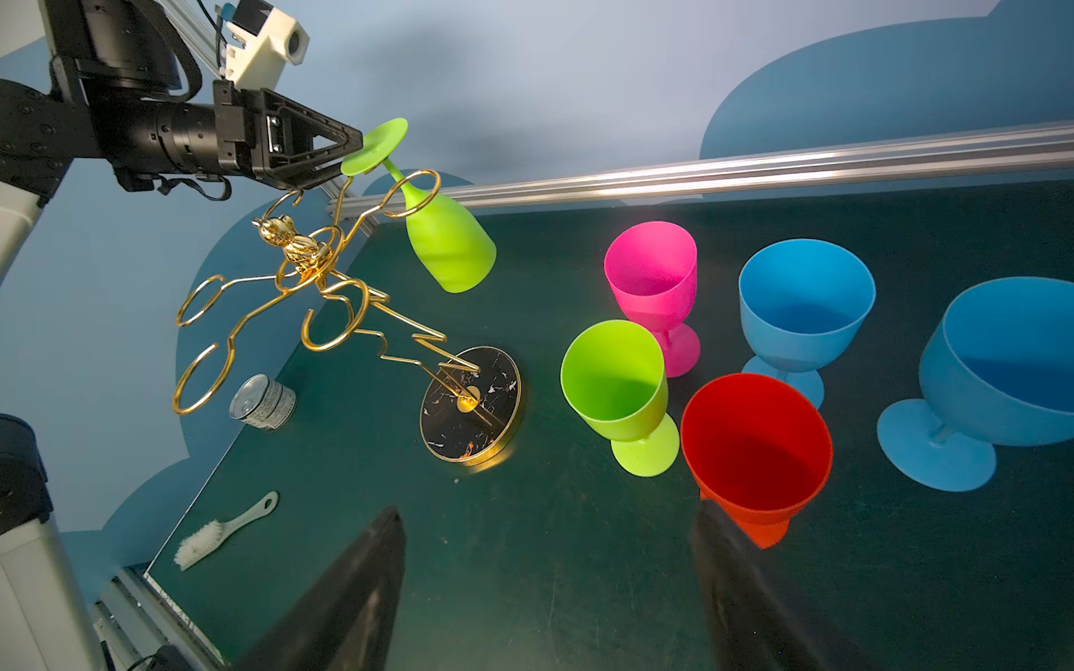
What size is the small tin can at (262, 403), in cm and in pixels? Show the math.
Actual span ≈ 9.7 cm
Edge pixels: (238, 390), (288, 418)
Span in the image = √((288 - 238)² + (418 - 390)²) = 57 px
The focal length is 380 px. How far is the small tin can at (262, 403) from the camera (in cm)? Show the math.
Depth = focal length × actual span / span in the image = 380 × 9.7 / 57 = 64.7 cm
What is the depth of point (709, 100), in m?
0.477
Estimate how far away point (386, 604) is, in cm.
8.5
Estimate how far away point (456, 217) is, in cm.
41.5
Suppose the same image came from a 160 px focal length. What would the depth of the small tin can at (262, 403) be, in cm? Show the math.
Depth = focal length × actual span / span in the image = 160 × 9.7 / 57 = 27.2 cm
